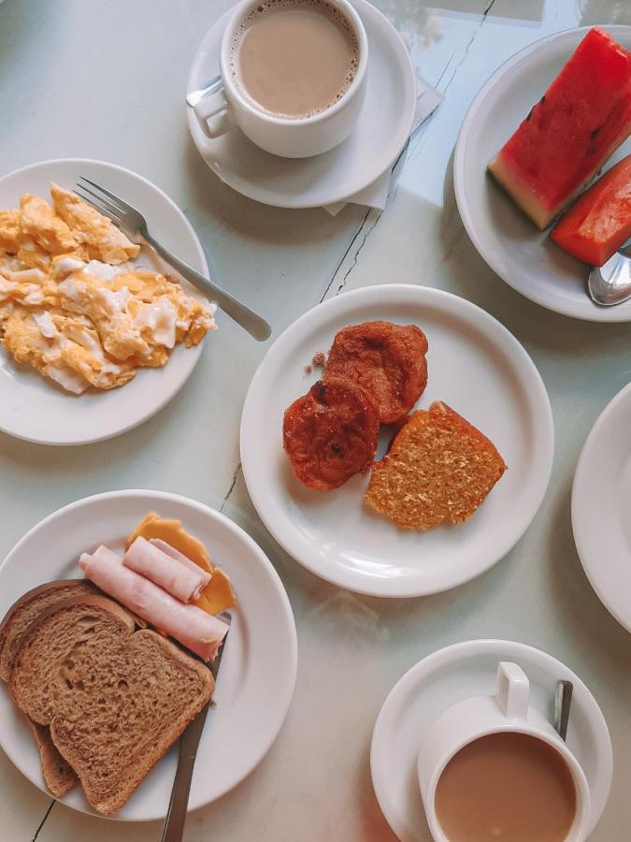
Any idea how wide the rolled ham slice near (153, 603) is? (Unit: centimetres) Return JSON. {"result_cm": 2.2}
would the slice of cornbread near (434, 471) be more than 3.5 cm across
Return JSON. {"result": true}
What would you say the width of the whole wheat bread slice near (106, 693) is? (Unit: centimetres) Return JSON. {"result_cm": 12.2}
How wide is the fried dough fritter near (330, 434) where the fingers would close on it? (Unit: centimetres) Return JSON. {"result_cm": 6.5}
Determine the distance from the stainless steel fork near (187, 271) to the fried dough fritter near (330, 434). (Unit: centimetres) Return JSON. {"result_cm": 14.9}
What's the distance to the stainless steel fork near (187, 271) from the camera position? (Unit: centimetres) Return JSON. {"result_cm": 71.8}
